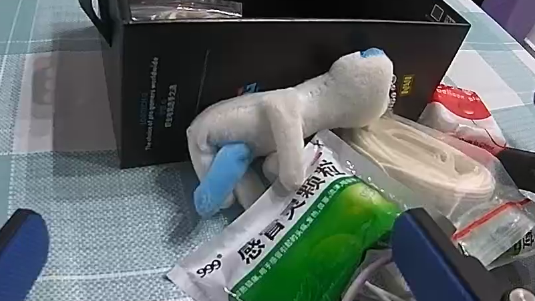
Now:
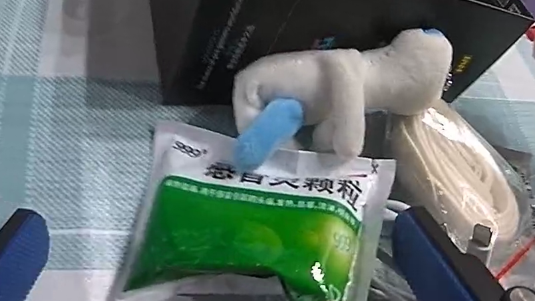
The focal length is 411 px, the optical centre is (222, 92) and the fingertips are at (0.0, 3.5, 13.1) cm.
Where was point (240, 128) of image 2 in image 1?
[199, 175]
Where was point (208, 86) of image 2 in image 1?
[154, 145]
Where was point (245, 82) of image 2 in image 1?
[195, 135]
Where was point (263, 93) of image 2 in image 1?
[212, 142]
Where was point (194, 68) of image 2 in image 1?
[137, 131]
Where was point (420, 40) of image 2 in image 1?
[356, 65]
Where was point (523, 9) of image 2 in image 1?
[458, 18]
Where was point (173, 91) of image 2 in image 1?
[125, 155]
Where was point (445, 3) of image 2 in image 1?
[362, 30]
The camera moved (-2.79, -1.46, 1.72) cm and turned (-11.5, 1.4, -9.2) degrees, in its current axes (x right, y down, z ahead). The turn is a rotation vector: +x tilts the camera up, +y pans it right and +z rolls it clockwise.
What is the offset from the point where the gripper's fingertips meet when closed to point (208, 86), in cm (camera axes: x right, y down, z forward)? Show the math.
Same point in image 1: (154, 145)
Lens distortion: small
Corrected for the turn = (154, 145) rotated by (11.5, -1.4, 9.2) degrees = (143, 50)
Shift in x = 143 - 208 = -65 px
Pixels from centre = 143 - 222 = -79 px
Depth = (focal length × move right - pixels from centre × move ahead) / shift = (411 × (-2.79) - (-79) × 1.72) / (-65) = (-1146.69 - (-135.88)) / (-65) = -1010.81 / (-65) = 15.6 cm
Right of the camera = (x - centre x) × depth / focal length = (208 - 222) × 15.6 / 411 = -0.5 cm
Down from the camera = (y - centre y) × depth / focal length = (86 - 92) × 15.6 / 411 = -0.2 cm
Offset = (right, down, depth) - fingertips = (-0.5, -0.2, 15.6) - (0.0, 3.5, 13.1) = (-0.5, -3.7, 2.5) cm
Between the fingers? no
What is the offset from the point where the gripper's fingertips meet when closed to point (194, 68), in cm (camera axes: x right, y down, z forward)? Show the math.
Same point in image 1: (137, 131)
Lens distortion: small
Corrected for the turn = (137, 131) rotated by (11.5, -1.4, 9.2) degrees = (128, 33)
Shift in x = 128 - 194 = -66 px
Pixels from centre = 128 - 222 = -94 px
Depth = (focal length × move right - pixels from centre × move ahead) / shift = (411 × (-2.79) - (-94) × 1.72) / (-66) = (-1146.69 - (-161.68)) / (-66) = -985.01 / (-66) = 14.9 cm
Right of the camera = (x - centre x) × depth / focal length = (194 - 222) × 14.9 / 411 = -1.0 cm
Down from the camera = (y - centre y) × depth / focal length = (68 - 92) × 14.9 / 411 = -0.9 cm
Offset = (right, down, depth) - fingertips = (-1.0, -0.9, 14.9) - (0.0, 3.5, 13.1) = (-1.0, -4.4, 1.8) cm
Between the fingers? no
